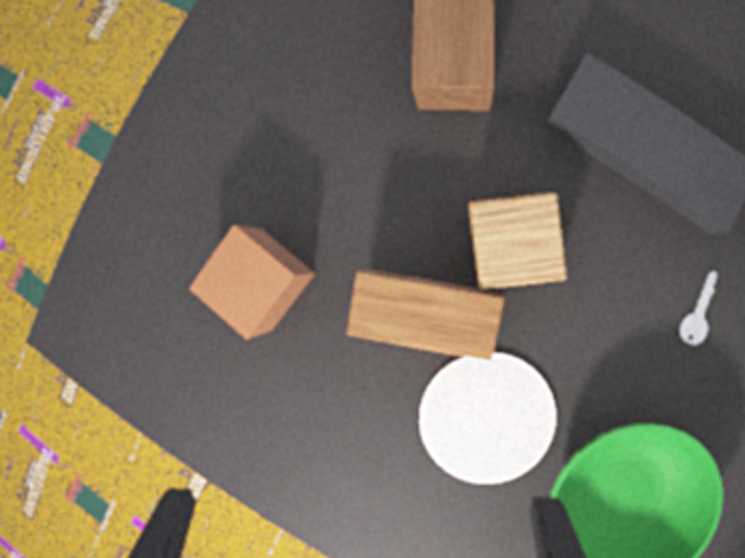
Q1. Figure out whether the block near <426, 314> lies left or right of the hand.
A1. Right.

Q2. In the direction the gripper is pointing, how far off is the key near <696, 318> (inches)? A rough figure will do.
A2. About 9 inches.

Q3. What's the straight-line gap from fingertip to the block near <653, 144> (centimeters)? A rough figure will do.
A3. About 31 centimeters.

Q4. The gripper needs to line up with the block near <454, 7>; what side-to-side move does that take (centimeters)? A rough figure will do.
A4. 4 centimeters to the right.

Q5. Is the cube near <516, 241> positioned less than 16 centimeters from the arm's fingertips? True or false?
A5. False.

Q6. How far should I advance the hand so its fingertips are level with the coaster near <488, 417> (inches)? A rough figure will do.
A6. About 8 inches.

